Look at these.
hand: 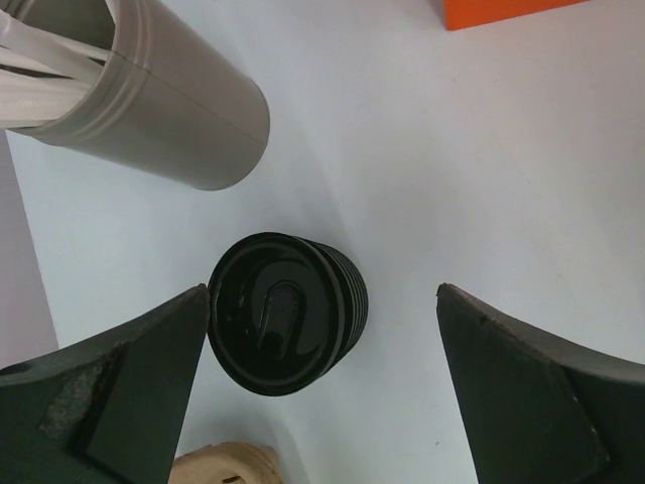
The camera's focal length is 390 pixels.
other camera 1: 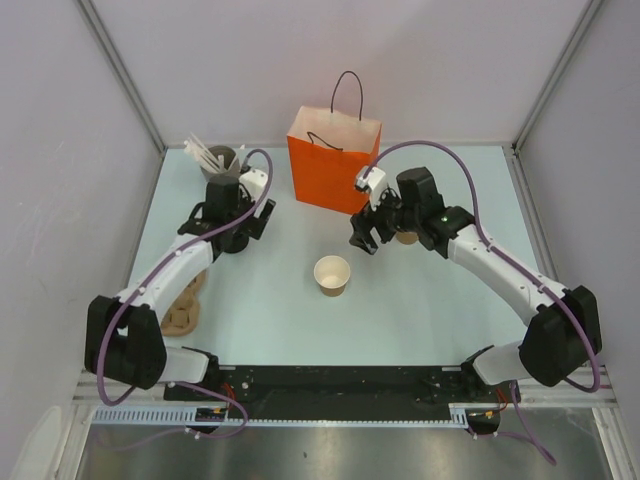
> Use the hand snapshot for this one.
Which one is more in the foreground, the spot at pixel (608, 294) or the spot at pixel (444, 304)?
the spot at pixel (444, 304)
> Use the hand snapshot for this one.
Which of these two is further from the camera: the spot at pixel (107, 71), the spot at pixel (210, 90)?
the spot at pixel (210, 90)
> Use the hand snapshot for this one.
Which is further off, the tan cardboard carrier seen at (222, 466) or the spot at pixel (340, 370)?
the spot at pixel (340, 370)
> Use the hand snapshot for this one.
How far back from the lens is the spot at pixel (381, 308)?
0.285 m
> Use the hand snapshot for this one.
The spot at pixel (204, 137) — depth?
0.252 m
